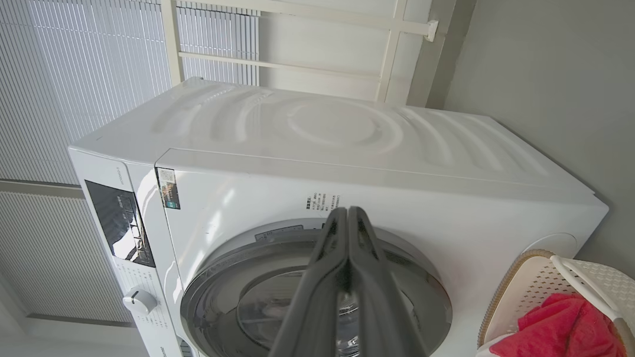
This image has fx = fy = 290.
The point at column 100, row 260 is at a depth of 190.7 cm.
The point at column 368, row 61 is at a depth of 133.5 cm.
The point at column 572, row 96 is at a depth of 55.5 cm.
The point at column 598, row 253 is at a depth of 45.4 cm.
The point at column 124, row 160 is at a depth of 41.7 cm.
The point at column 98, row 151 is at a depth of 42.9 cm.
